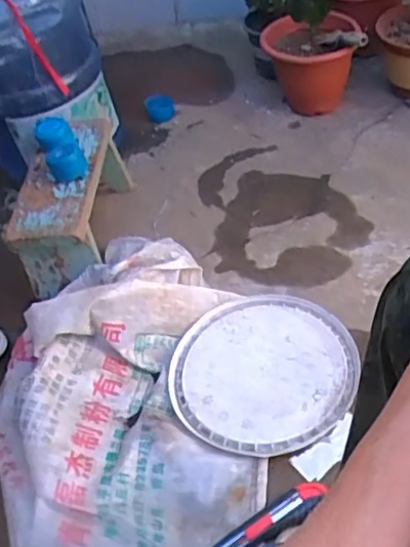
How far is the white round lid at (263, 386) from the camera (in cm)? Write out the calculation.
Opposite edges: (167, 375), (359, 375)
Physical size ≈ 26.9 cm
Size in pixels = 359 - 167 = 192 px
Focal length ≈ 620 px
Distance = focal length * physical size / size in pixels = 620 * 26.9 / 192 = 86.9 cm
